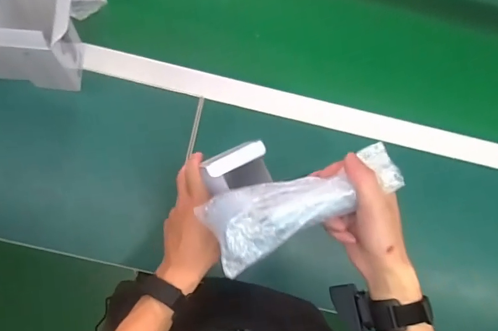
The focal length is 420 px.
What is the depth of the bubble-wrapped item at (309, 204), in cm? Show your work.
Opposite edges: (217, 240), (386, 149)
Actual span ≈ 19.4 cm
Span in the image = √((386 − 217)² + (240 − 149)²) = 192 px
Depth = focal length × actual span ÷ span in the image = 420 × 19.4 ÷ 192 = 42.4 cm
